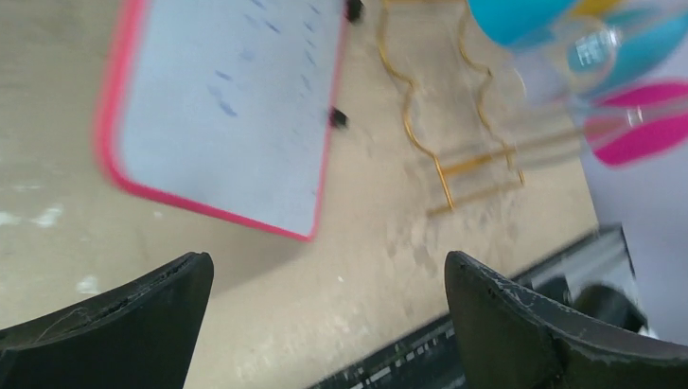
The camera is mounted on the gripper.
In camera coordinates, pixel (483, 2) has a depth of 0.369 metres.
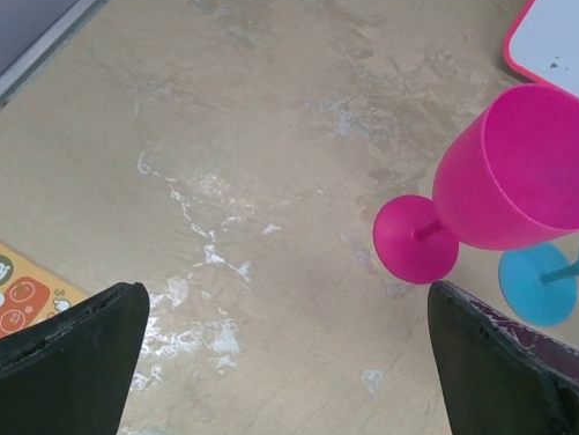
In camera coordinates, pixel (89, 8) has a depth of 0.426 metres.
